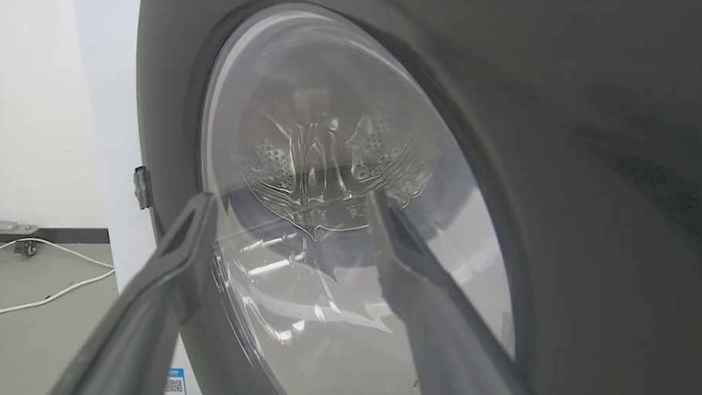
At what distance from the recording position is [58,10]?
784mm

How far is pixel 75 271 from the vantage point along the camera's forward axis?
3.058 ft

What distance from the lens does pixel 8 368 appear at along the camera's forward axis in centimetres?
65.0

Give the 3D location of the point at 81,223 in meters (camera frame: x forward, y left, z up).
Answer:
(1.019, 0.783, -0.079)

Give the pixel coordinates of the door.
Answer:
(582,144)

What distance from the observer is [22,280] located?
2.865 ft

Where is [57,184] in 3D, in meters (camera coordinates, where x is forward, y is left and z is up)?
(0.958, 0.812, 0.033)

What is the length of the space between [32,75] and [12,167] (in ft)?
0.901

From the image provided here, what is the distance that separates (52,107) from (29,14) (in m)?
0.225

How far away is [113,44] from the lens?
1.162 ft

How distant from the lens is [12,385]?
2.049 ft

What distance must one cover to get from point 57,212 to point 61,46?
18.59 inches

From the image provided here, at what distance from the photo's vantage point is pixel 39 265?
36.64 inches

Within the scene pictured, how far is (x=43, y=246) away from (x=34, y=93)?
1.467 ft

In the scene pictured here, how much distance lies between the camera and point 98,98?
0.371m
